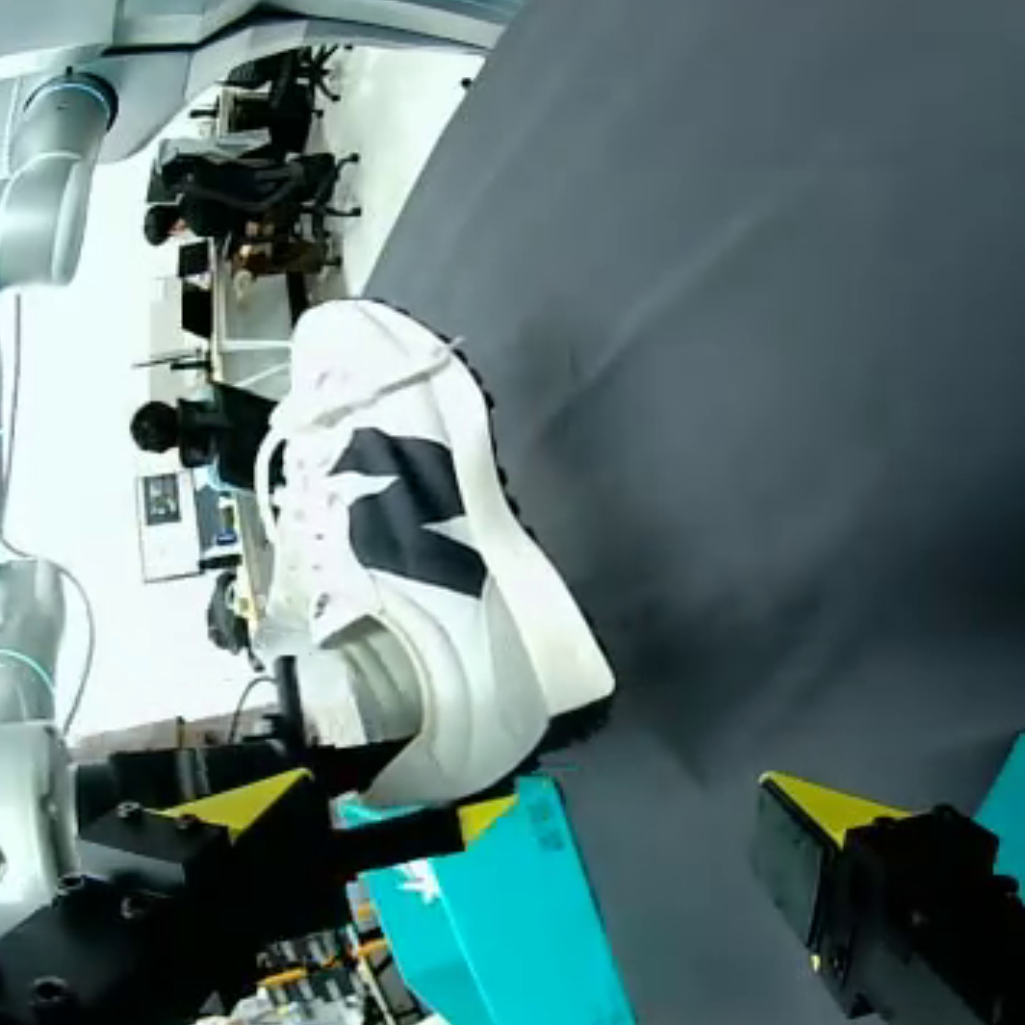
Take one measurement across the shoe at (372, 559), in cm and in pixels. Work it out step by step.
Real span ≈ 12.8 cm
Endpoints: (273, 606), (506, 497)
Span in pixels = √((506 − 273)² + (606 − 497)²) = 257 px
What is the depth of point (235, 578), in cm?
272.7
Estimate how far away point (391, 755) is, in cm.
25.1
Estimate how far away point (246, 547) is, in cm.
253.1
